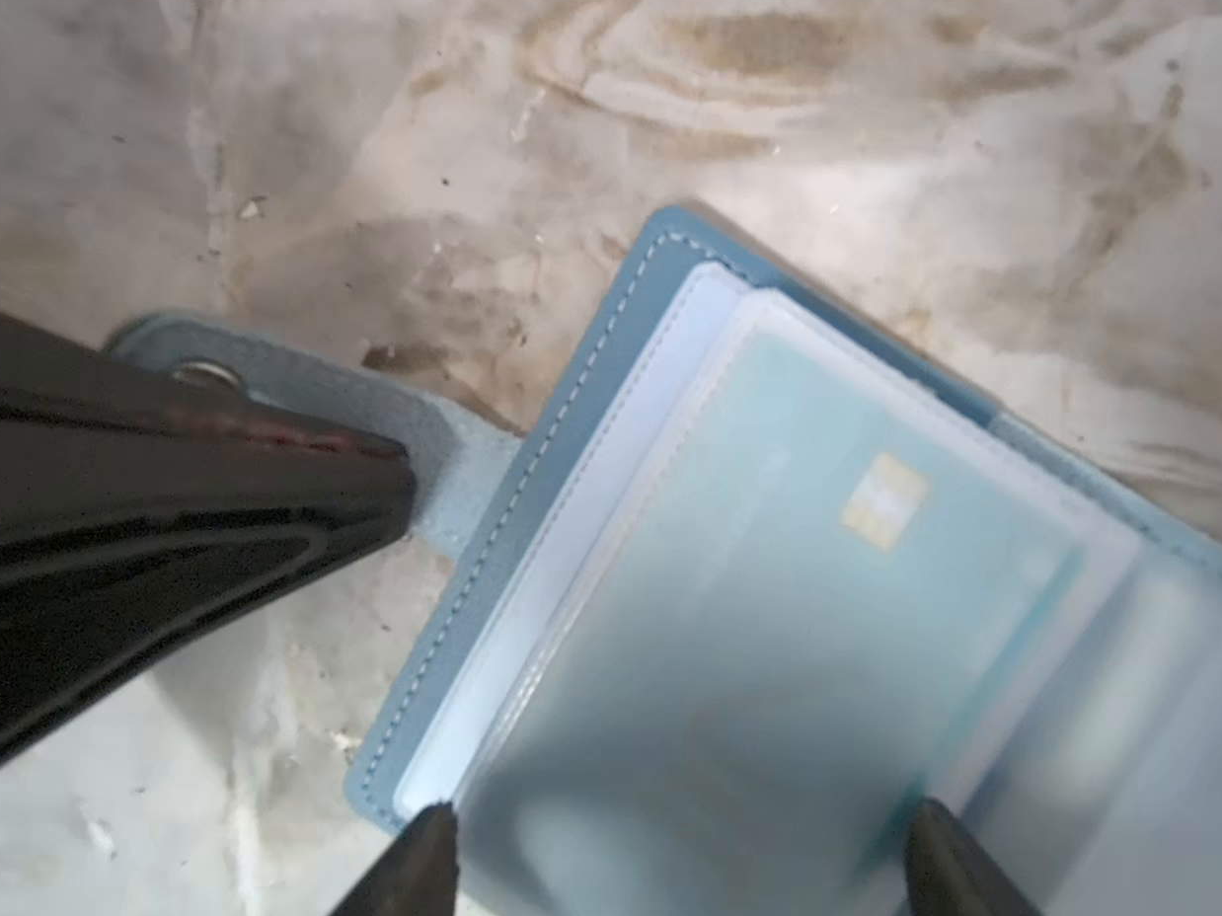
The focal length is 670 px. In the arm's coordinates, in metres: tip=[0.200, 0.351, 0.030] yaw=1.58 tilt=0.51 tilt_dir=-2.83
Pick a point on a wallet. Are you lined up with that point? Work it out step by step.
Wallet: at (804, 601)
Spot straight below the gripper: (676, 832)
Error right in the picture ≈ 0.018 m
Error up in the picture ≈ 0.032 m
Picture right, in the arm's axes = (cos(yaw), sin(yaw)) = (cos(1.58), sin(1.58)) = (-0.009, 1.000)
Picture up, in the arm's axes = (-sin(yaw), cos(yaw)) = (-1.000, -0.009)
Move = error right × picture right + error up × picture up = 0.018 × (-0.009, 1.000) + 0.032 × (-1.000, -0.009) = (-0.032, 0.018) m
Goal = tip + move = (0.200, 0.351) + (-0.032, 0.018) = (0.168, 0.369) m
Length of the move = √((-0.032)² + 0.018²) = 0.037 m
Lined up (within 0.02 m)? 0.037 ≥ 0.02, so no
